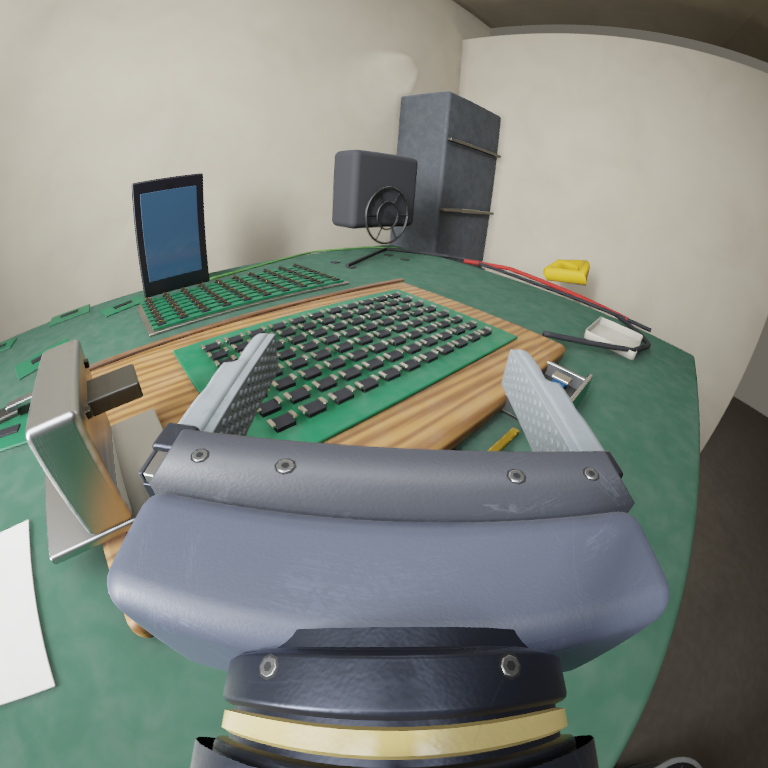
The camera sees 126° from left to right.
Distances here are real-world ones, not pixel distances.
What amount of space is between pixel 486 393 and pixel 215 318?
26.25 inches

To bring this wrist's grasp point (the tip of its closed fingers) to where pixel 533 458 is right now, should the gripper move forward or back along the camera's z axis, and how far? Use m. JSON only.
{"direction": "back", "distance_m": 0.087}

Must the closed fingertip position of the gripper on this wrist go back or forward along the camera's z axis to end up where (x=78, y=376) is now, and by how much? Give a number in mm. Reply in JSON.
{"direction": "forward", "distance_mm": 71}

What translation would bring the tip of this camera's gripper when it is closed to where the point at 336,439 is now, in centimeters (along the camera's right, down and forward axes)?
(-6.0, 7.7, 24.1)

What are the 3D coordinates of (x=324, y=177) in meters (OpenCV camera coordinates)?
(-0.300, -1.041, 1.528)

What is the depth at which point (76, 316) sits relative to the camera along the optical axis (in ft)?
2.633

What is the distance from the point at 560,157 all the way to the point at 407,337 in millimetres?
1842

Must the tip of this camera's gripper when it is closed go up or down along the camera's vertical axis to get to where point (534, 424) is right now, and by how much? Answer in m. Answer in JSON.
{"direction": "down", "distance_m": 0.028}

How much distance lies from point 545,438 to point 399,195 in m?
1.350

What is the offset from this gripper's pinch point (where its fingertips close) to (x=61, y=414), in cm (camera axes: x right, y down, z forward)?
(-24.8, 3.5, 1.9)

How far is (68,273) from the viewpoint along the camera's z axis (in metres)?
0.897

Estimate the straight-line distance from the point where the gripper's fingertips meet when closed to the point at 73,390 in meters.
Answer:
0.268

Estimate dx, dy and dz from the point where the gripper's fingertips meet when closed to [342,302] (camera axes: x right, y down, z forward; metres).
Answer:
(-0.099, -0.175, 0.618)

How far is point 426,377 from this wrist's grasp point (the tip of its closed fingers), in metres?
0.364

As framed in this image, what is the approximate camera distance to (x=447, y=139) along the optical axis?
1.497 meters

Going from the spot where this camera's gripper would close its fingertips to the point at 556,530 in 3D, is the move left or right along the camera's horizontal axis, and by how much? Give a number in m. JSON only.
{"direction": "right", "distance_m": 0.029}

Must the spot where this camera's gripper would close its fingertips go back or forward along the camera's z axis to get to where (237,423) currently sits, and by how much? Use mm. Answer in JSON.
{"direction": "back", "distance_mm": 48}

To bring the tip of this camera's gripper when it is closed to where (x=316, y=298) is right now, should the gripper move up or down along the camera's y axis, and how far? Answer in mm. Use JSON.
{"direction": "up", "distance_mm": 191}

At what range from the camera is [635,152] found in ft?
4.047

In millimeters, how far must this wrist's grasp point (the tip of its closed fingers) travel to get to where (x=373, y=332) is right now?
468
